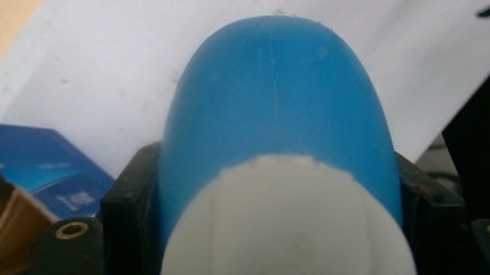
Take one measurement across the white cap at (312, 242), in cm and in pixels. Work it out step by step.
Physical size ≈ 4.0 cm
Edges: (169, 242), (406, 242)
Size in the image = 406 − 169 = 237 px
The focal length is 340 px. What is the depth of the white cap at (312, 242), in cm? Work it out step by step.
Depth = focal length × physical size / size in the image = 340 × 4.0 / 237 = 5.7 cm
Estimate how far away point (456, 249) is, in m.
0.069
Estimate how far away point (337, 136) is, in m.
0.064
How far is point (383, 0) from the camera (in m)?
0.407
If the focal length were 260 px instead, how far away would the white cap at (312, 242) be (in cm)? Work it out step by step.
Depth = focal length × physical size / size in the image = 260 × 4.0 / 237 = 4.4 cm
